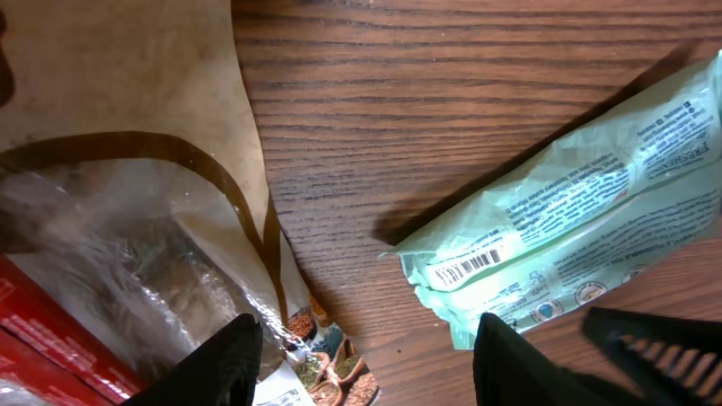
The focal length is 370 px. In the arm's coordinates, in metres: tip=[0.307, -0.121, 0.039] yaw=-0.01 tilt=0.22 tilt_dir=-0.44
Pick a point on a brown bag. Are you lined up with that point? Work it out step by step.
Brown bag: at (125, 203)
Going straight down, the gripper lands at: (333, 228)
Error right in the image ≈ -0.057 m
Error up in the image ≈ 0.027 m
Image right, in the arm's axes = (cos(yaw), sin(yaw)) = (cos(-0.01), sin(-0.01)) = (1.000, -0.010)
Image up, in the arm's axes = (-sin(yaw), cos(yaw)) = (0.010, 1.000)
Move = error right × image right + error up × image up = -0.057 × (1.000, -0.010) + 0.027 × (0.010, 1.000) = (-0.057, 0.028) m
Target = tip + move = (0.307, -0.121) + (-0.057, 0.028) = (0.250, -0.093) m
Distance to move = √((-0.057)² + 0.028²) = 0.064 m
Lined up (within 0.02 m)? 0.064 ≥ 0.02, so no
